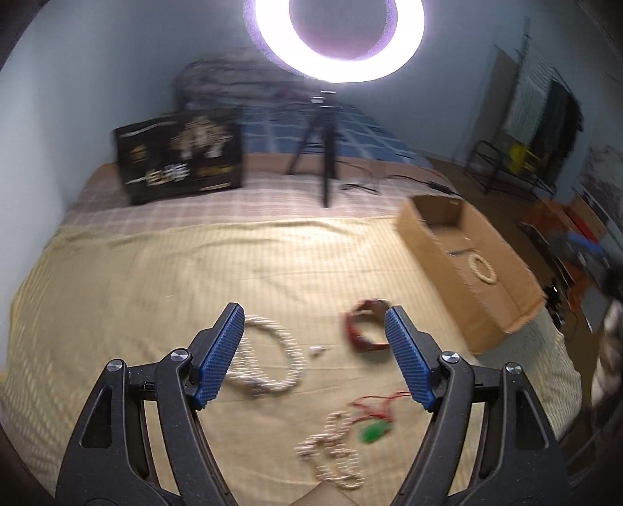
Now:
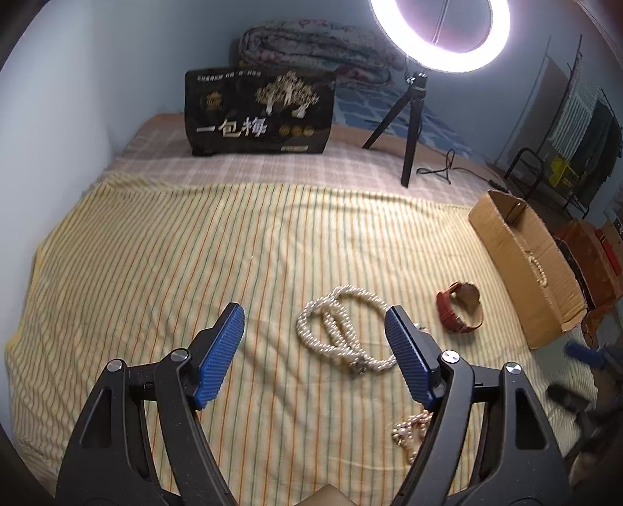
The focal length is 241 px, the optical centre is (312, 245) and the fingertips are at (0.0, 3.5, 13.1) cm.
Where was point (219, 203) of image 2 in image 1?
[145, 249]
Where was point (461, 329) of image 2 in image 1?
[369, 348]
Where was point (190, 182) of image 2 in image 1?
[126, 231]
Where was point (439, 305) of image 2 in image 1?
[344, 325]
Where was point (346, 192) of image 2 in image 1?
[257, 224]
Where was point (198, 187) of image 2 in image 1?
[130, 236]
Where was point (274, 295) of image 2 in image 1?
[187, 327]
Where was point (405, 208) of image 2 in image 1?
[320, 230]
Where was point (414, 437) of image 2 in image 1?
[322, 454]
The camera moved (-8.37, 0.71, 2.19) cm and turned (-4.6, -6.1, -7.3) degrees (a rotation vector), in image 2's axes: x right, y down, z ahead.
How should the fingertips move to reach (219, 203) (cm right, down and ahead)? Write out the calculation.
Match in image 1: (145, 249)
Lens distortion: too large to triangulate
Estimated depth ≈ 27.4 cm
Right of the camera ≈ -11.2 cm
Down from the camera ≈ -5.1 cm
From the fingertips = (right, down, depth) - fingertips = (-11.2, -5.1, 27.4) - (0.0, 3.5, 13.1) = (-11.2, -8.6, 14.3) cm
Is that point where the fingertips would close? no
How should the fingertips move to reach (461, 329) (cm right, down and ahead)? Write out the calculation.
Match in image 1: (369, 348)
Lens distortion: too large to triangulate
Estimated depth ≈ 20.3 cm
Right of the camera ≈ 15.5 cm
Down from the camera ≈ 8.7 cm
From the fingertips = (right, down, depth) - fingertips = (15.5, 8.7, 20.3) - (0.0, 3.5, 13.1) = (15.5, 5.2, 7.2) cm
Is that point where the fingertips would close? no
